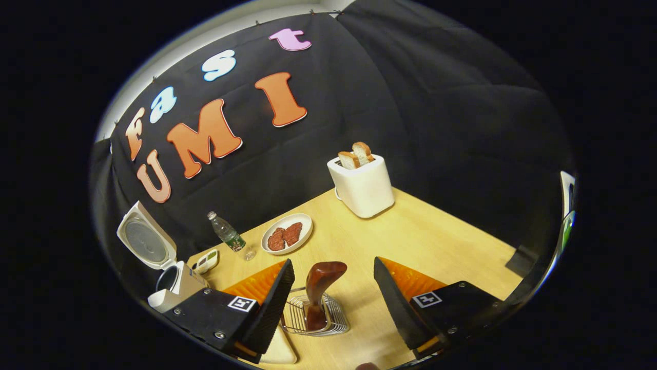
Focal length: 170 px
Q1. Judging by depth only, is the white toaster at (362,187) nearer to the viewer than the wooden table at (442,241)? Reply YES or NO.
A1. NO

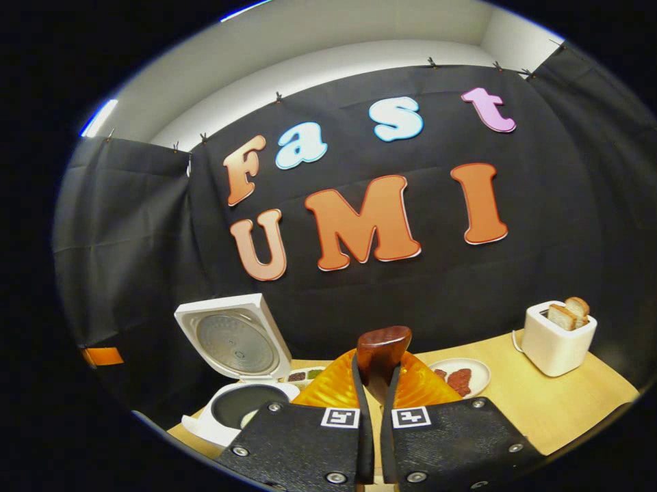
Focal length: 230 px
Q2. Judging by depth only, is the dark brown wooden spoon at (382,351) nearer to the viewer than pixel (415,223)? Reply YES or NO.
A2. YES

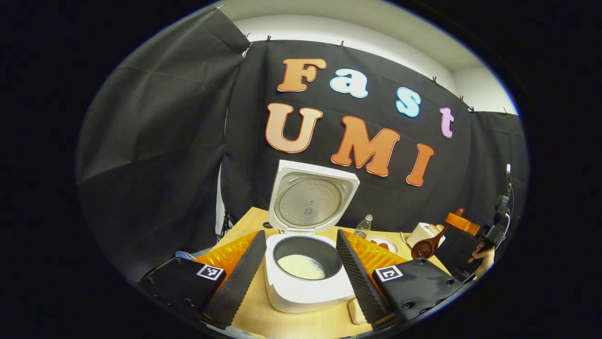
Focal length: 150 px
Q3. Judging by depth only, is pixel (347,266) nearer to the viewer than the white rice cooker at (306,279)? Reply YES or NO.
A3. YES

